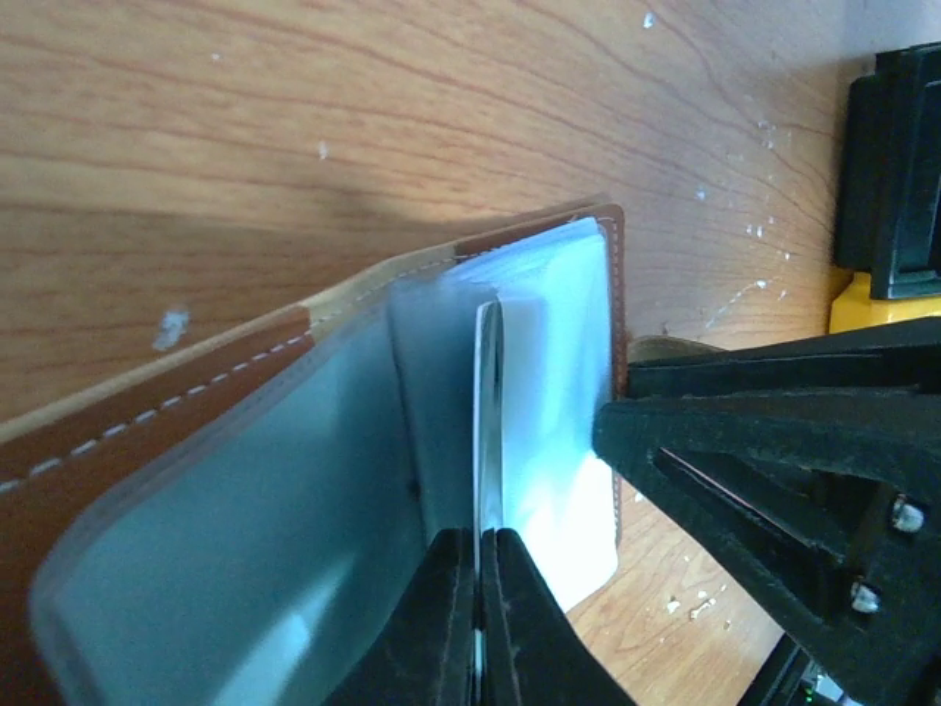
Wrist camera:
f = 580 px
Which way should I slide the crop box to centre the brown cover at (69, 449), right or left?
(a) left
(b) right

(a) left

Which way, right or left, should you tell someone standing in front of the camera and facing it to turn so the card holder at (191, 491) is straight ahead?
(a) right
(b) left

(a) right

